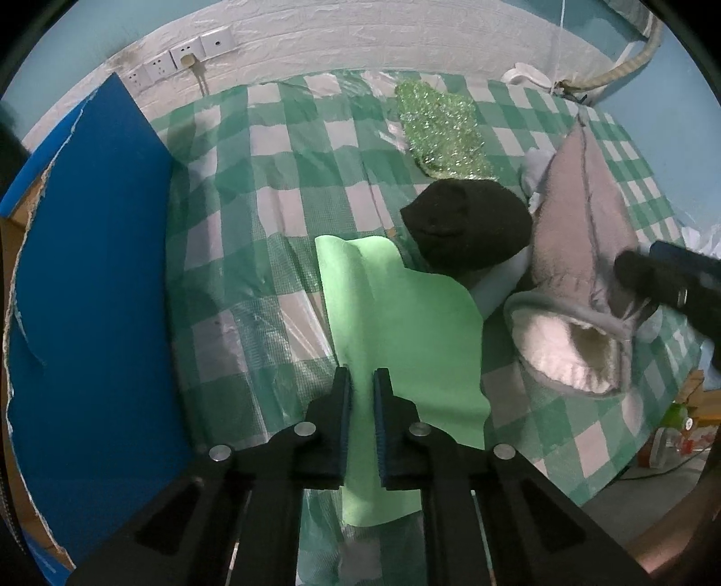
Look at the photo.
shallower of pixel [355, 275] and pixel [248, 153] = pixel [355, 275]
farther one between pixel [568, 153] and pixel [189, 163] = pixel [189, 163]
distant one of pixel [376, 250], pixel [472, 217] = pixel [376, 250]
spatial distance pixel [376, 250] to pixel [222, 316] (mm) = 94
